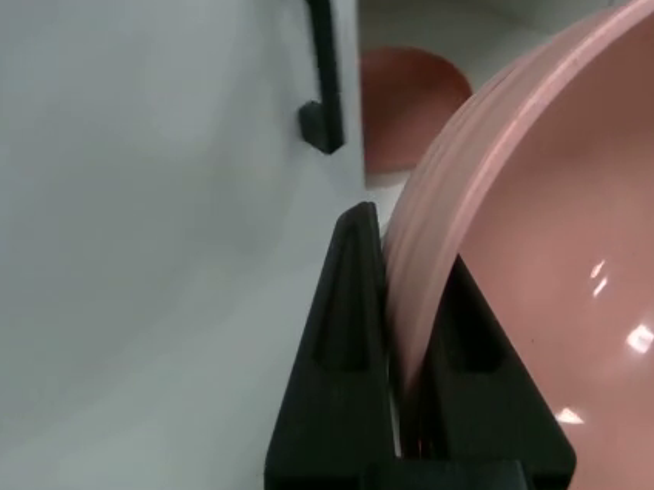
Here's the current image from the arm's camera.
Which one is farther, camera-wise: pixel (162, 362) or pixel (620, 463)?
pixel (162, 362)
Which one is farther, camera-wise: pixel (596, 475) or pixel (105, 486)?
pixel (105, 486)
Which one is farther, camera-wise: pixel (96, 10) or pixel (335, 20)?
pixel (335, 20)
please estimate depth for pixel (236, 293)
In meters, please.
0.291 meters
Measure pixel (620, 463) to pixel (236, 293), straight line. In meters, please.
0.204 meters
